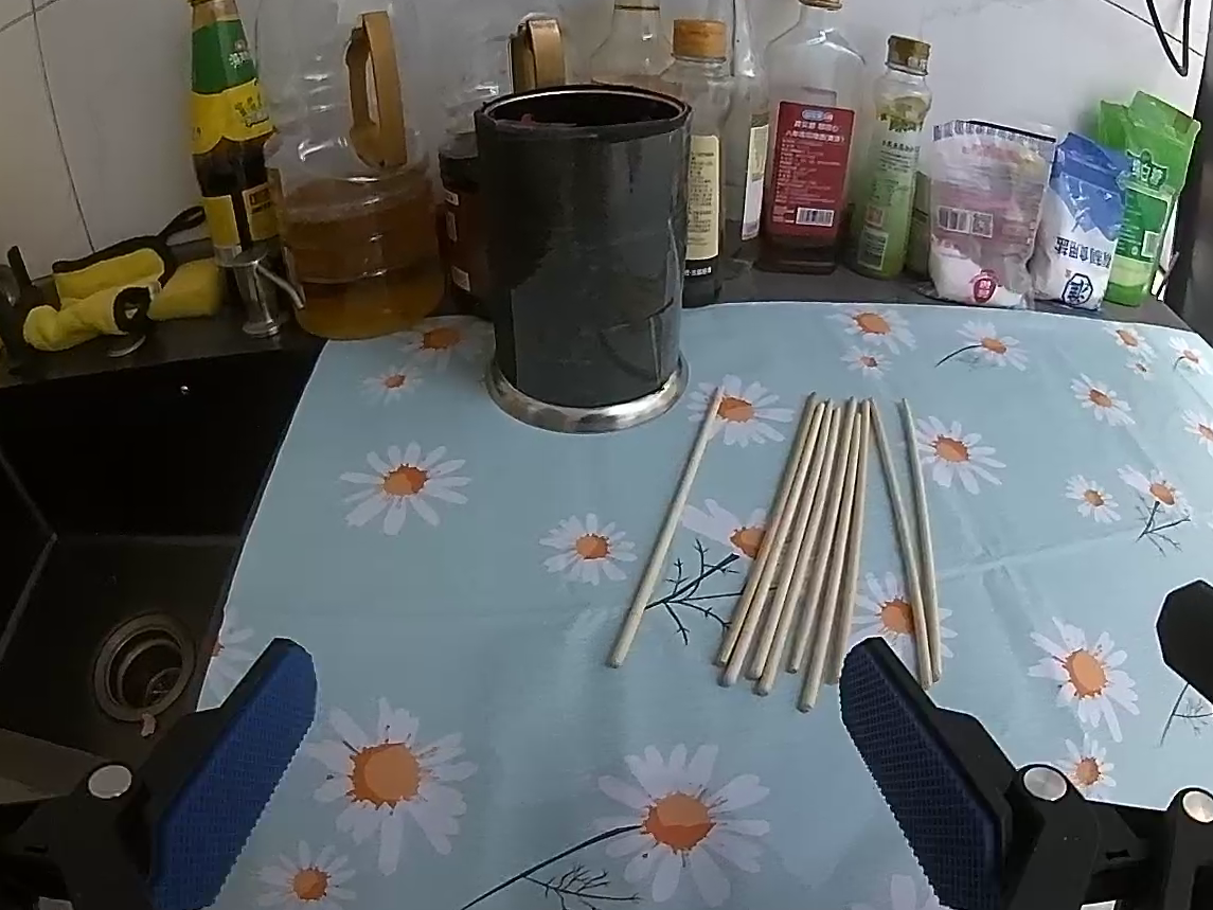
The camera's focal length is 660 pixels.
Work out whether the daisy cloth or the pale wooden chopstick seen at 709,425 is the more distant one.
The pale wooden chopstick is further.
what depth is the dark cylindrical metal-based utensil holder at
About 261 mm from the camera.
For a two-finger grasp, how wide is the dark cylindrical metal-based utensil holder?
About 97 mm across.
